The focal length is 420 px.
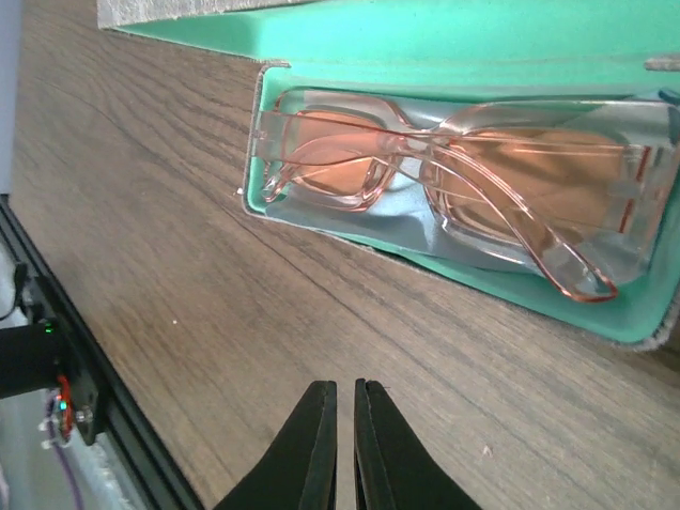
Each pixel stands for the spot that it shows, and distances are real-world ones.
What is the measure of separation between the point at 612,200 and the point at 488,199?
0.033 meters

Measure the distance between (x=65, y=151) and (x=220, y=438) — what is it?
1.040ft

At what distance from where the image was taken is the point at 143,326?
11.93 inches

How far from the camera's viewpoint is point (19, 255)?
511 millimetres

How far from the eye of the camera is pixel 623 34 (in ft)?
0.354

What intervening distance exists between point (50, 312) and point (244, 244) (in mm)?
312

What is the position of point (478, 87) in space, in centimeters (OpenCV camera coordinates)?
(4.5, -5.5, 13.6)

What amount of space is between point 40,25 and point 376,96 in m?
0.448

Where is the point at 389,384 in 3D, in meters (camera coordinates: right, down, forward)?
(0.020, 0.051, 0.166)

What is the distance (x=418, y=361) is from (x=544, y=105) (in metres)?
0.096

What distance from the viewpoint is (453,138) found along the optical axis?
0.141 m

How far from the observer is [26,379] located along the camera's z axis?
37.0cm

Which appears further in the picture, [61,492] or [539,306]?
[61,492]

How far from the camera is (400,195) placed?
0.154m

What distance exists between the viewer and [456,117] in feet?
0.464

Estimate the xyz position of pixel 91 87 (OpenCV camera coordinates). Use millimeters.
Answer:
(-208, -140, 344)

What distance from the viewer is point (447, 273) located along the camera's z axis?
0.425 feet

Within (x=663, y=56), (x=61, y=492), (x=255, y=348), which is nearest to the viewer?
(x=663, y=56)

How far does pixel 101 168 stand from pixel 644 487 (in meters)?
0.384

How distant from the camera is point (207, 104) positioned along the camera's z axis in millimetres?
237

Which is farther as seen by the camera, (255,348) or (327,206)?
(255,348)

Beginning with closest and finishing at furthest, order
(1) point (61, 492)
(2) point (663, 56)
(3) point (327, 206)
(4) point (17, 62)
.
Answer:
(2) point (663, 56) < (3) point (327, 206) < (1) point (61, 492) < (4) point (17, 62)

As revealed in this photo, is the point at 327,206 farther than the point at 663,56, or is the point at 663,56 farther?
the point at 327,206
